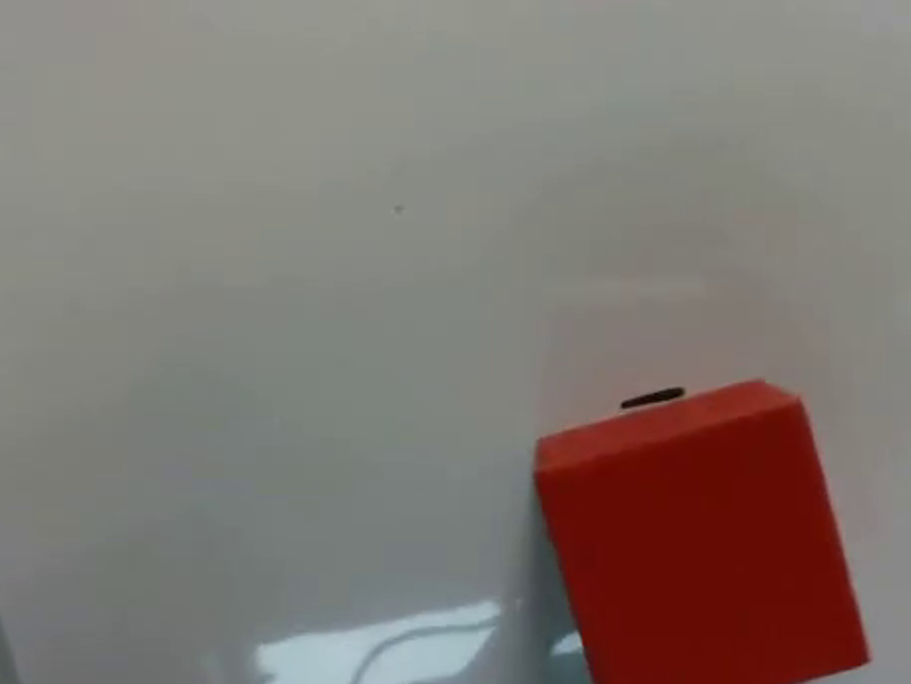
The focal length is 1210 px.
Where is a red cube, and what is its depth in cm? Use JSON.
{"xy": [690, 519], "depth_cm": 21.4}
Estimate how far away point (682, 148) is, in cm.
25.6
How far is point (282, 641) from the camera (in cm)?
27.1
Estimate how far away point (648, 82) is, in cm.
25.4
